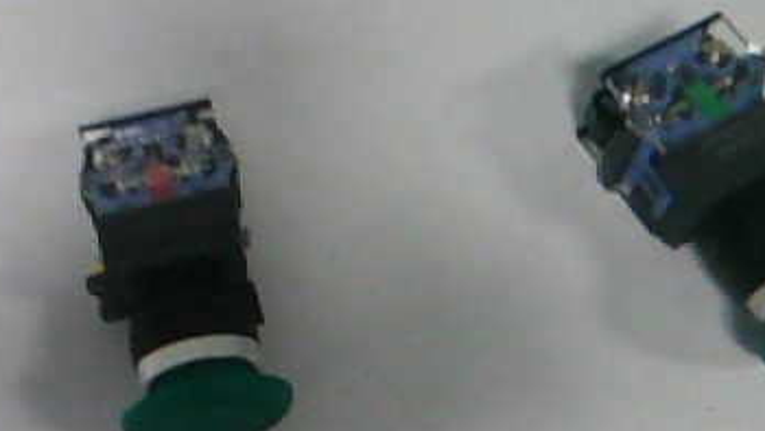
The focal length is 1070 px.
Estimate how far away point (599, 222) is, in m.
0.265
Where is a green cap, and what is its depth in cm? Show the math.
Position in the image: (206, 405)
Edges: (123, 426), (290, 384)
Apparent span = √((290 - 123)² + (426 - 384)²) = 172 px
True span ≈ 3.8 cm
Depth = focal length · true span / apparent span = 1070 · 3.8 / 172 = 23.6 cm
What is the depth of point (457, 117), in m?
0.276
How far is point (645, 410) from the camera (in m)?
0.251
